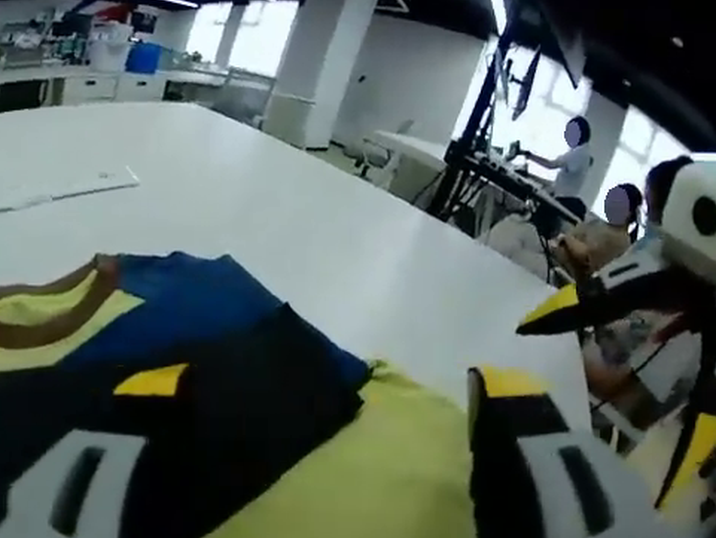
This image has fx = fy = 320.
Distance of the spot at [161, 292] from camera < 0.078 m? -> no
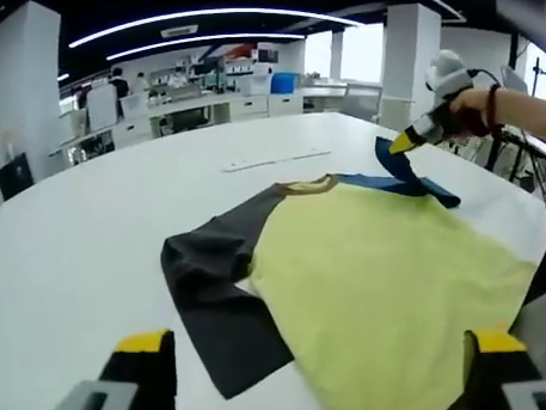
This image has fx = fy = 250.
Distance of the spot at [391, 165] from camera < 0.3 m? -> no
